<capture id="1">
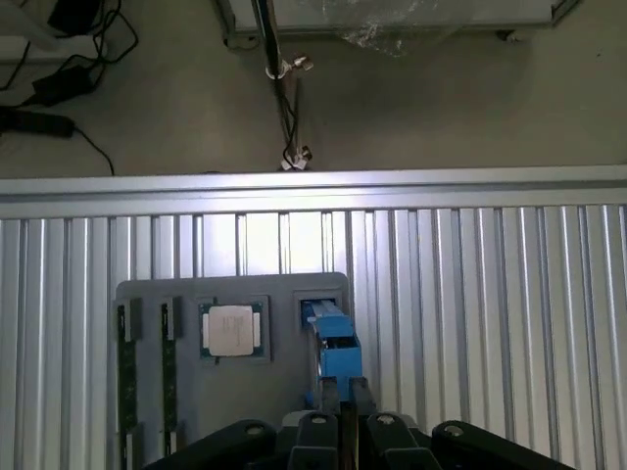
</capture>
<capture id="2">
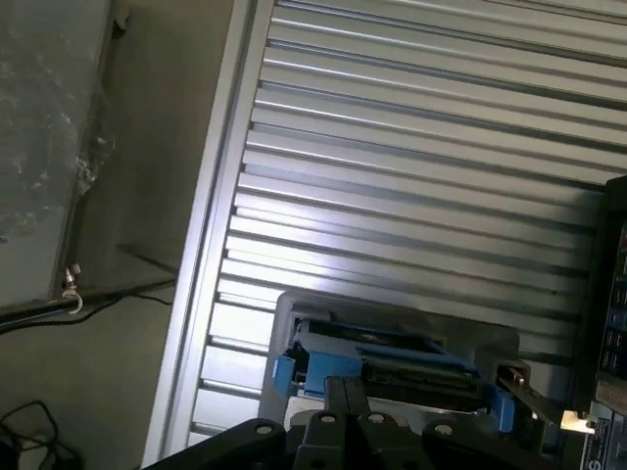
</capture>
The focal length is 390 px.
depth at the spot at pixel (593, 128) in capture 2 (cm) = 34
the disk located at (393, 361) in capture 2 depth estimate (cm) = 20
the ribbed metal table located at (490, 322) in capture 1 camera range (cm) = 35
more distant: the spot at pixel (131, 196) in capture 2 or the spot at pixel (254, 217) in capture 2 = spot at pixel (131, 196) in capture 2
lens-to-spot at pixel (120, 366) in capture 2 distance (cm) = 117
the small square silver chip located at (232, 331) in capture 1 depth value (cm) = 33
